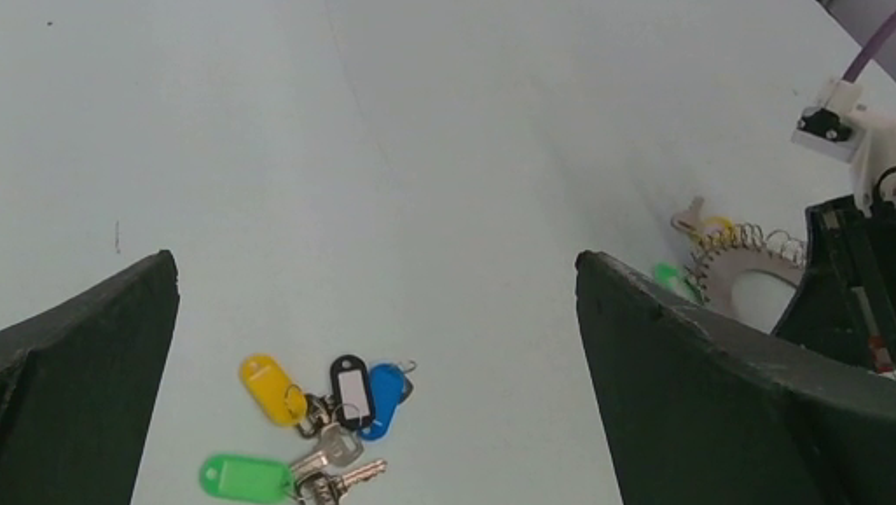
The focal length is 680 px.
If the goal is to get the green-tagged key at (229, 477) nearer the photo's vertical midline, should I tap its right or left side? left
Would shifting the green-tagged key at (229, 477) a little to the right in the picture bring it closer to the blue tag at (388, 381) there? yes
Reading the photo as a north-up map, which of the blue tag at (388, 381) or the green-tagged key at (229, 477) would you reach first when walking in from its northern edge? the blue tag
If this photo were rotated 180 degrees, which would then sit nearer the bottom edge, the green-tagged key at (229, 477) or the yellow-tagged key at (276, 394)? the yellow-tagged key
